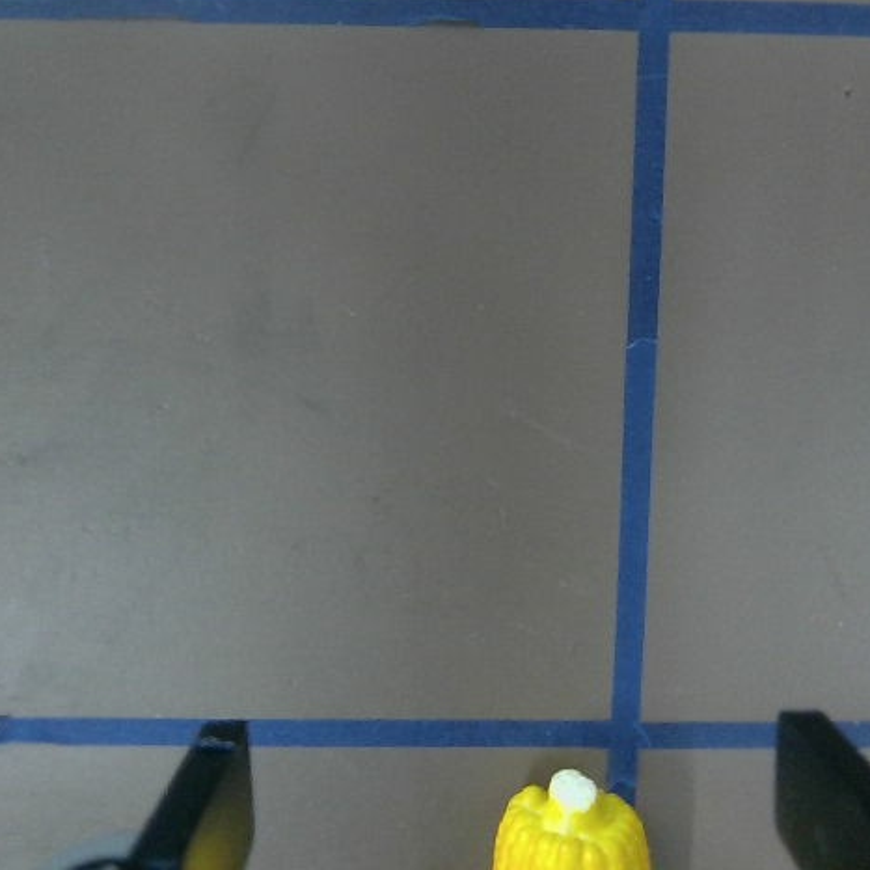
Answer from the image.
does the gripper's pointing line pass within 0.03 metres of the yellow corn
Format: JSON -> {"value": false}
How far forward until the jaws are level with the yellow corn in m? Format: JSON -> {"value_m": 0.099}
